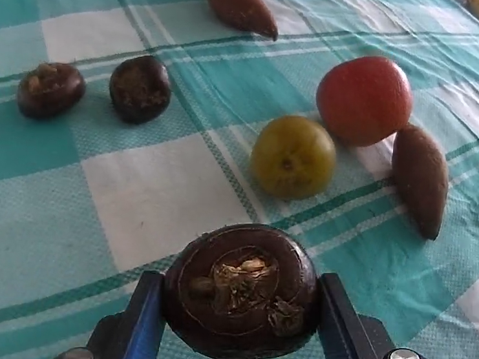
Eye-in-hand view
Query: With x counting up from the image's left edge, would assigning the yellow-green fruit seen at <291, 156>'s x to the sweet potato by mistake give an x that is too large or too small?
Result: too small
Query: If x were measured rightward from the left edge, which of the red apple and the image centre would have the higher x, the centre or the object?
Result: the object
Query: Counting sideways only, which of the sweet potato or the yellow-green fruit seen at <291, 156> sits farther from the right side of the frame?
Result: the yellow-green fruit
Query: Would the red apple be left of centre in a horizontally flipped copy of this image?
Result: yes
